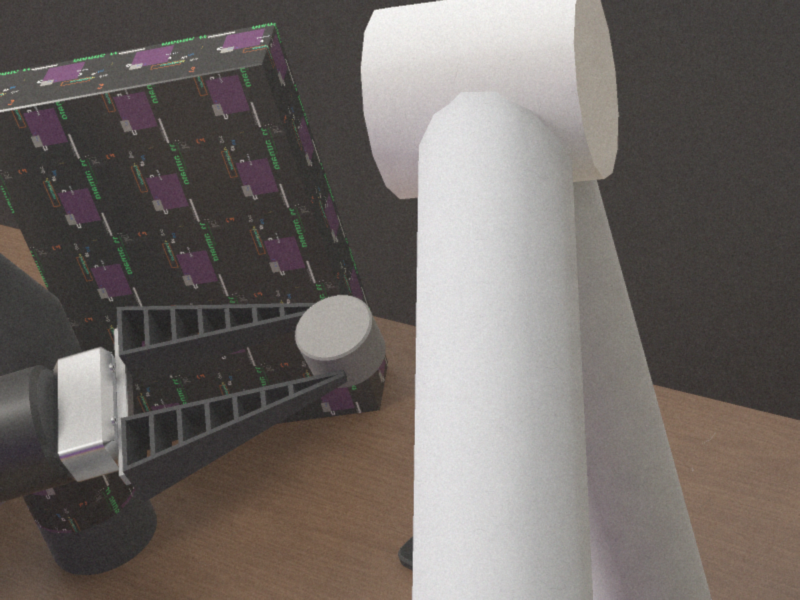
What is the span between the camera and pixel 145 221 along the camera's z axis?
121.5 cm

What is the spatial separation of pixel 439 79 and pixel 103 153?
2.237 ft

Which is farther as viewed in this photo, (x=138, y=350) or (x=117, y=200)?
(x=117, y=200)

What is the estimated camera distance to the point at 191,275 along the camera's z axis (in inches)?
48.75

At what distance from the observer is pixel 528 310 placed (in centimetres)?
48.7

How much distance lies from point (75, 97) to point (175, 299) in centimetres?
16.6

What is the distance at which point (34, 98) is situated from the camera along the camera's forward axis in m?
1.175

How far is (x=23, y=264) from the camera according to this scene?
1587 mm

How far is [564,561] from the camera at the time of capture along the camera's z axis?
0.449m

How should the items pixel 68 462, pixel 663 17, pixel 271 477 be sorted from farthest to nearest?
pixel 663 17
pixel 271 477
pixel 68 462

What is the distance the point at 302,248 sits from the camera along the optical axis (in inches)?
47.82

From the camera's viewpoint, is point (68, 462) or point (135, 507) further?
point (135, 507)

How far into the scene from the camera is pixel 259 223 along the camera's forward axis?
120.6 centimetres

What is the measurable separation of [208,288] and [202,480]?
141mm

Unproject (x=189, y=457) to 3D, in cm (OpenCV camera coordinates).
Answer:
(-10.4, 7.8, 89.6)

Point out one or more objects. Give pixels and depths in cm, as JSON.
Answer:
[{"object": "box", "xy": [180, 200], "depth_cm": 120.1}]

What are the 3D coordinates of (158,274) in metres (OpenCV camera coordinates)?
(-0.165, -0.017, 1.241)

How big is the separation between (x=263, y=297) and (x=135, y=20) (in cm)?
69.5
